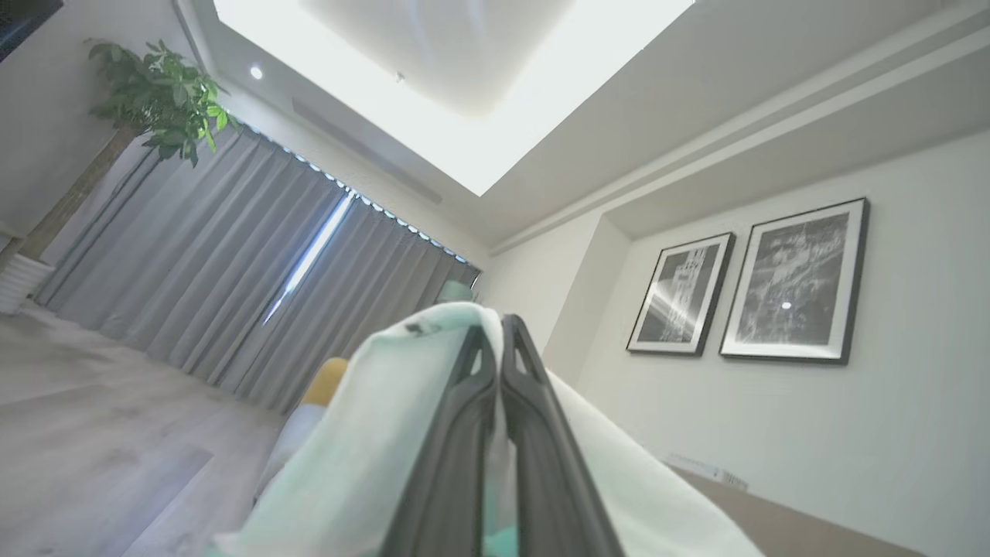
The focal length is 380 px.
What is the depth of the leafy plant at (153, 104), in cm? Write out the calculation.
Actual size ≈ 57.0 cm
Edges: (135, 133), (183, 59)
Size in the image = √((183 - 135)² + (133 - 59)²) = 88 px
Distance from the camera = focal length × actual size / size in the image = 380 × 57.0 / 88 = 246.1 cm
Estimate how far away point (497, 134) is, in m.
2.504
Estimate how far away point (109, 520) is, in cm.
105.5
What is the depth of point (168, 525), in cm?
117.3
